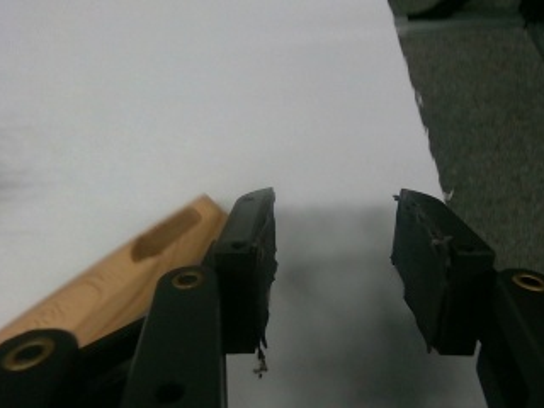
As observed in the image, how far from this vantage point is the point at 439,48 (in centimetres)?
102.7

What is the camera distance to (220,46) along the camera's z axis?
18.7 centimetres

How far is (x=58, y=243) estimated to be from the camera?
0.139m

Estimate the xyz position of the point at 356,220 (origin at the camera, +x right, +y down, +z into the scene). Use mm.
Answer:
(30, 6, 129)

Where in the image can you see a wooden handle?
[101,286]

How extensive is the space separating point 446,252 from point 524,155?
94.4cm

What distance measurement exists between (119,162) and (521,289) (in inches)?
5.68

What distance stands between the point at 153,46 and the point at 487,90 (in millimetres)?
990

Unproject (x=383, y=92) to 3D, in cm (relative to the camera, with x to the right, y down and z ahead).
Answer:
(4.9, -4.9, 15.8)

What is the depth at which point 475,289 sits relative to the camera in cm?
6.9

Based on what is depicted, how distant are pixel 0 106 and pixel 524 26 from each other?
4.034 feet

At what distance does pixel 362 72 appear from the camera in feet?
0.544

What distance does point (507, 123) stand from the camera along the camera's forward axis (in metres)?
0.870

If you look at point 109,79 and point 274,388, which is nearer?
point 274,388

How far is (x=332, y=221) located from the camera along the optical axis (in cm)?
12.9

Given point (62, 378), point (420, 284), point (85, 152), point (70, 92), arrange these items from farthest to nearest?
point (70, 92) > point (85, 152) > point (420, 284) > point (62, 378)

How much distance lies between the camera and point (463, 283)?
0.069 metres

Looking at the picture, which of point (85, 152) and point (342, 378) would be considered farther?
point (85, 152)
